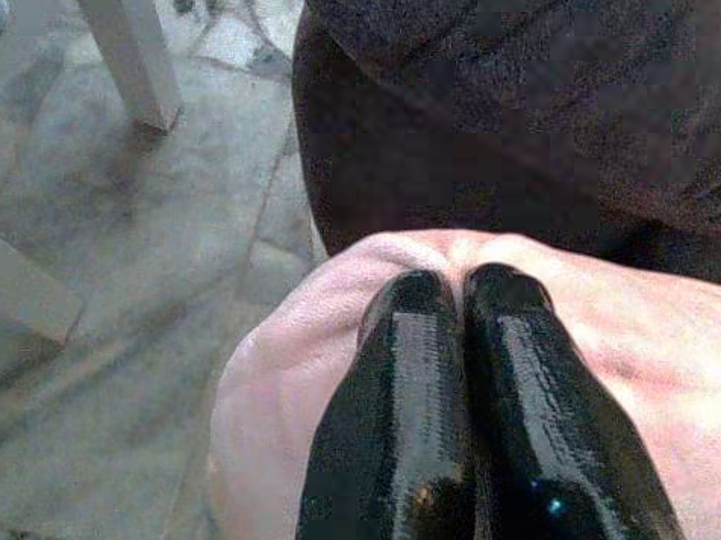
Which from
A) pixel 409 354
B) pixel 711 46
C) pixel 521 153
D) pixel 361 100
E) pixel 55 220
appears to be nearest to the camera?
pixel 409 354

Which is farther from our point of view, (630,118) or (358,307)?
(630,118)

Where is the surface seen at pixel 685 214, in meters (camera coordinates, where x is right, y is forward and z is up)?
(0.149, 0.269, 0.025)

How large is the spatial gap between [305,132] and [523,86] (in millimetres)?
183

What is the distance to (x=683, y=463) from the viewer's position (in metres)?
0.11

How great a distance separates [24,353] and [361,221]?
479 mm

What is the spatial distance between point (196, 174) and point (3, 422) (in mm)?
360

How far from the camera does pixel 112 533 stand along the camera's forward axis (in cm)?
68.1

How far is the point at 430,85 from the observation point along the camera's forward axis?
237mm

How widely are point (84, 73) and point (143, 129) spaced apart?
0.12m

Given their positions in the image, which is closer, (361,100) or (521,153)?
(521,153)

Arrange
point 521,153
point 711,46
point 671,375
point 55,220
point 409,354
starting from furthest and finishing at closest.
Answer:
1. point 55,220
2. point 521,153
3. point 711,46
4. point 671,375
5. point 409,354

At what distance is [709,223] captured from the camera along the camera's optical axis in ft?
0.91

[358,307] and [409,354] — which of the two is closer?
[409,354]

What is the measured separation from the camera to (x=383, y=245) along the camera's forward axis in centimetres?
13.1

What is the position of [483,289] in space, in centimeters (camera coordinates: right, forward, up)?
(1.8, 8.8, -0.3)

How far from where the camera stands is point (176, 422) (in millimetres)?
723

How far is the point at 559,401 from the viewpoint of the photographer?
0.06 meters

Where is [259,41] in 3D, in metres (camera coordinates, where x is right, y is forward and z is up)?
(-0.143, 0.893, 0.330)

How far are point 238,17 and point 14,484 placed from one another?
2.169ft

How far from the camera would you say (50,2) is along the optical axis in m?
0.50

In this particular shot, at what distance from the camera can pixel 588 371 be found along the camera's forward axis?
67mm

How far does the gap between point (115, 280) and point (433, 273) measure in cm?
73.9
